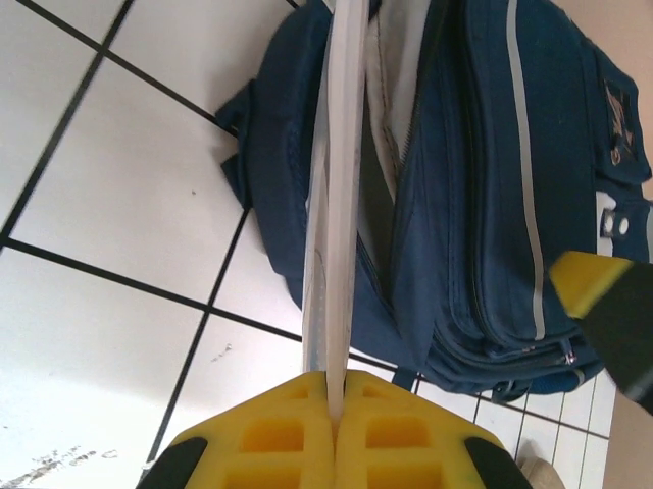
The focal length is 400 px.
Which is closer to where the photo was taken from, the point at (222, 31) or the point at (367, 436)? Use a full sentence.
Comparing how far the point at (222, 31) and the point at (367, 436) are from the camera, the nearer is the point at (367, 436).
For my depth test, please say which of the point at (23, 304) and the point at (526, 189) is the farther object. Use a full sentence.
Checking the point at (23, 304) against the point at (526, 189), the farther from the camera turns out to be the point at (526, 189).
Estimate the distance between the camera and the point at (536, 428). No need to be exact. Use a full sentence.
The point at (536, 428) has a depth from the camera of 18 inches.
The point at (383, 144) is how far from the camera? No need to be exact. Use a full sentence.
The point at (383, 144) has a depth from the camera of 8 inches.
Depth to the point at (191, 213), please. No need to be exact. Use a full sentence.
As far as I can tell, the point at (191, 213) is 9 inches from the camera.
